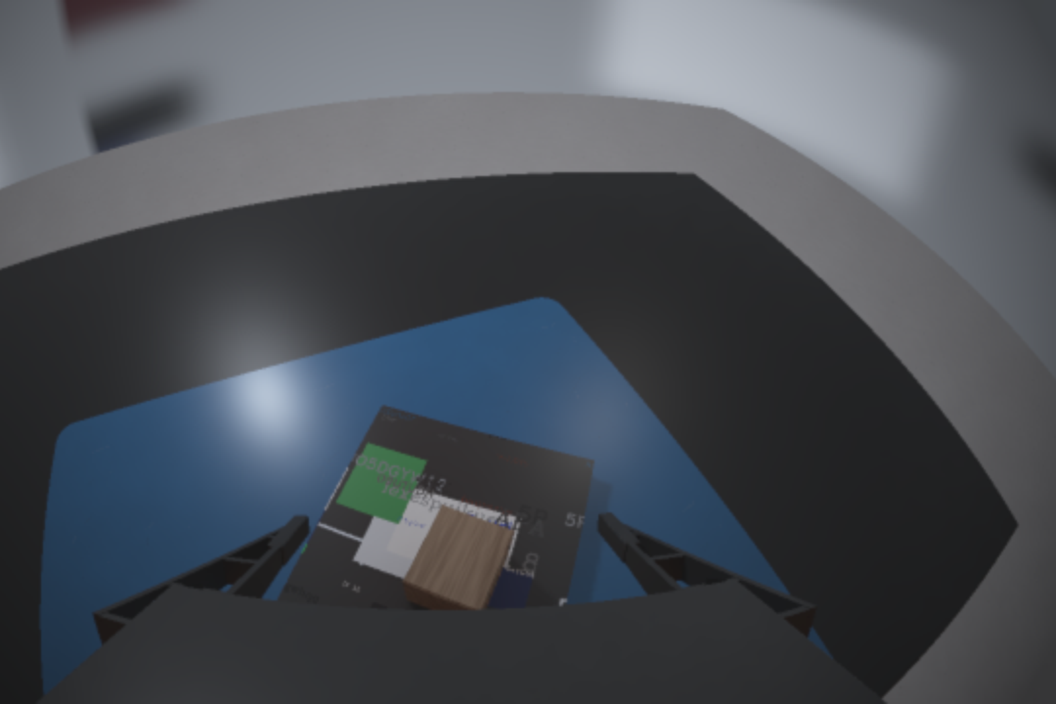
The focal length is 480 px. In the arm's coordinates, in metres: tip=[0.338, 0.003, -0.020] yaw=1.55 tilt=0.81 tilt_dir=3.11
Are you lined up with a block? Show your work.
Block: at (458, 562)
Where the gripper would land, going straight down: (452, 568)
Error right in the image ≈ 0.003 m
Error up in the image ≈ 0.003 m
Image right, in the arm's axes = (cos(yaw), sin(yaw)) = (cos(1.55), sin(1.55)) = (0.021, 1.000)
Image up, in the arm's axes = (-sin(yaw), cos(yaw)) = (-1.000, 0.021)
Move = error right × image right + error up × image up = 0.003 × (0.021, 1.000) + 0.003 × (-1.000, 0.021) = (-0.003, 0.003) m
Target = tip + move = (0.338, 0.003) + (-0.003, 0.003) = (0.335, 0.006) m
Distance to move = √((-0.003)² + 0.003²) = 0.004 m
Lined up (within 0.02 m)? 0.004 < 0.02, so yes
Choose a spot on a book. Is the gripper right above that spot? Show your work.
Book: at (409, 497)
Where the gripper would land, going straight down: (452, 568)
Error right in the image ≈ -0.021 m
Error up in the image ≈ 0.049 m
Image right, in the arm's axes = (cos(yaw), sin(yaw)) = (cos(1.55), sin(1.55)) = (0.021, 1.000)
Image up, in the arm's axes = (-sin(yaw), cos(yaw)) = (-1.000, 0.021)
Move = error right × image right + error up × image up = -0.021 × (0.021, 1.000) + 0.049 × (-1.000, 0.021) = (-0.049, -0.020) m
Target = tip + move = (0.338, 0.003) + (-0.049, -0.020) = (0.289, -0.017) m
Distance to move = √((-0.049)² + (-0.020)²) = 0.053 m
Lined up (within 0.02 m)? 0.053 ≥ 0.02, so no
